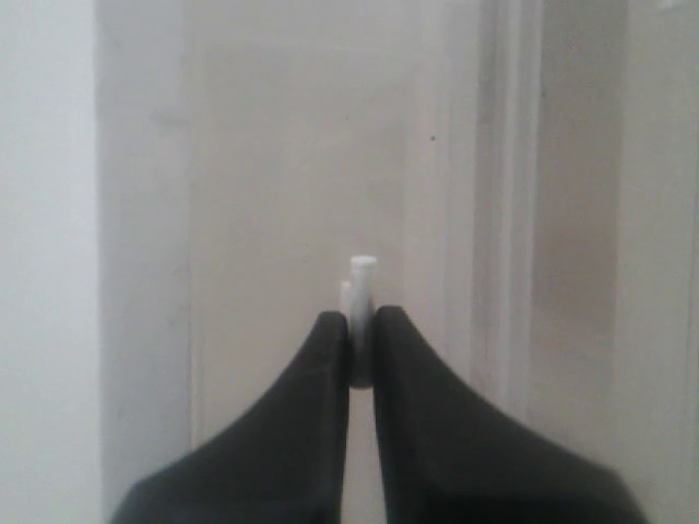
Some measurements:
Which would the camera see as farther away: pixel (40, 228) or pixel (505, 88)?
A: pixel (505, 88)
B: pixel (40, 228)
Answer: A: pixel (505, 88)
What is the distance between the camera and pixel (582, 418)?
A: 16.1 centimeters
B: 33.8 centimeters
C: 71.1 centimeters
Answer: A: 16.1 centimeters
Compute the depth of pixel (26, 211) in camera coordinates.
A: 33.9 centimeters
B: 20.8 centimeters
C: 7.9 centimeters
D: 12.8 centimeters
Answer: D: 12.8 centimeters
Camera distance of pixel (611, 64)?
A: 15.7 centimeters
B: 43.7 centimeters
C: 26.2 centimeters
D: 73.1 centimeters
Answer: A: 15.7 centimeters
What's the distance from my viewpoint to pixel (634, 401)?
A: 16.4 centimeters
B: 11.2 centimeters
Answer: A: 16.4 centimeters
depth from camera for pixel (315, 109)
A: 14.2 centimeters
B: 28.1 centimeters
Answer: A: 14.2 centimeters
